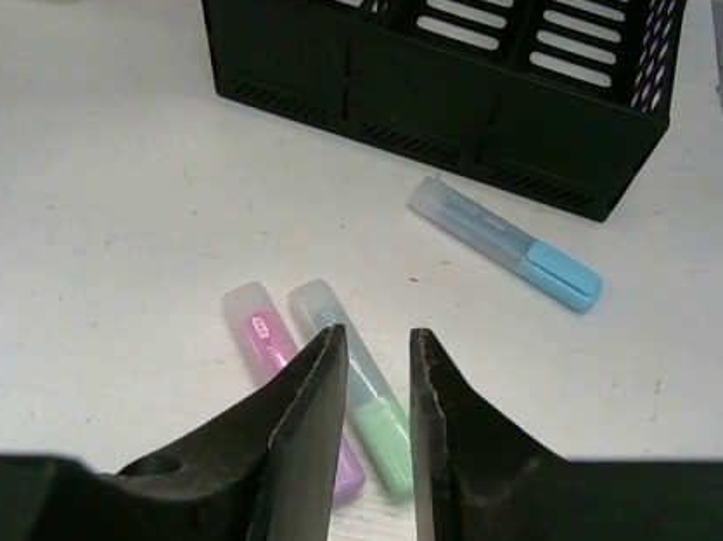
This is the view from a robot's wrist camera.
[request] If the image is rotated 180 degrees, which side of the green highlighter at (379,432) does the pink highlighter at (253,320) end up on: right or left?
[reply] right
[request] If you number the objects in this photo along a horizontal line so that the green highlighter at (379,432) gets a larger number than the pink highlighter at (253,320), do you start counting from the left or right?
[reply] left
